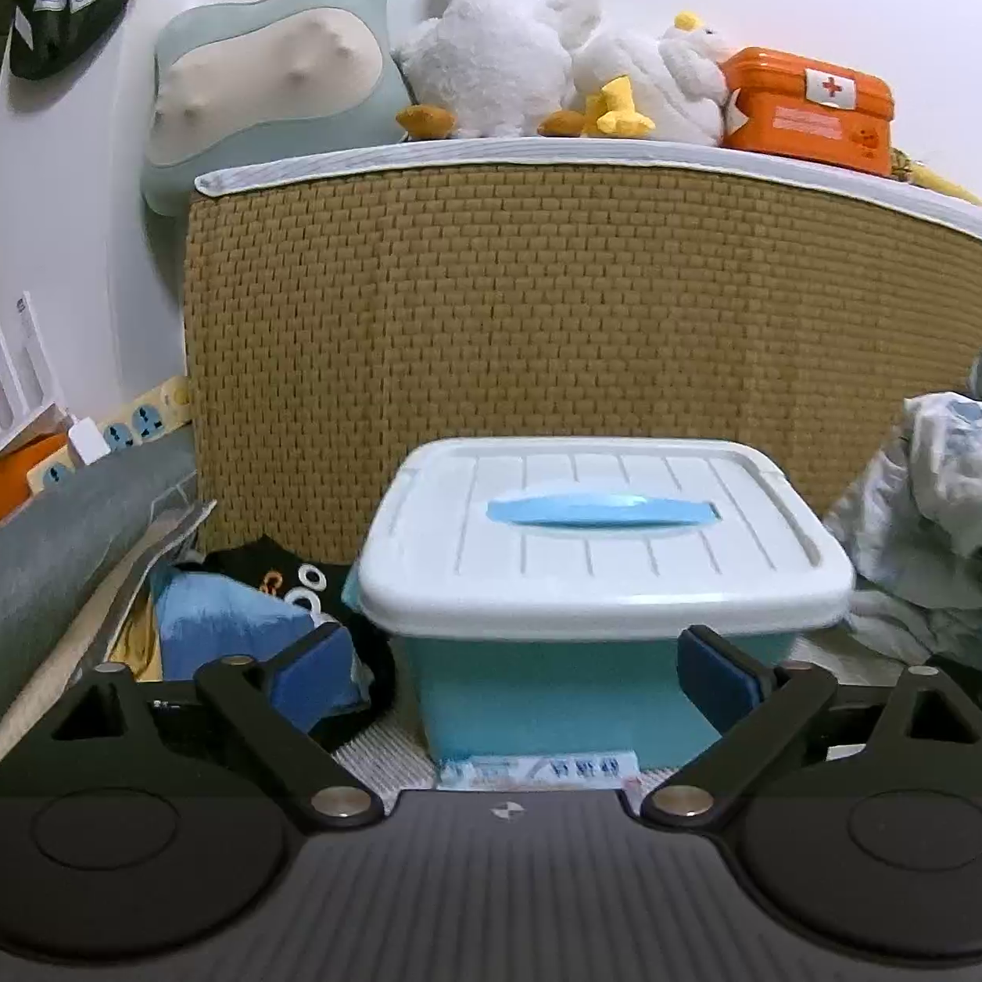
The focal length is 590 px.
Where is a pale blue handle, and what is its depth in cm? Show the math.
Position in the image: (549, 510)
Edges: (487, 510), (715, 510)
Apparent span = 715 − 487 = 228 px
Physical span ≈ 13.8 cm
Depth = focal length × physical span / apparent span = 590 × 13.8 / 228 = 35.7 cm
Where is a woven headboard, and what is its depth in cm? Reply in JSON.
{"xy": [366, 317], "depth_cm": 49.2}
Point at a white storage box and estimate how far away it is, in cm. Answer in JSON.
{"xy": [540, 578], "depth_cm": 27.5}
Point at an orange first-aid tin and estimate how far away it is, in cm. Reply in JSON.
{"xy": [792, 105], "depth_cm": 45.9}
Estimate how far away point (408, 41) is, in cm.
49.6
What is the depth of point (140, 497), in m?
0.421
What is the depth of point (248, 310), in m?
0.488
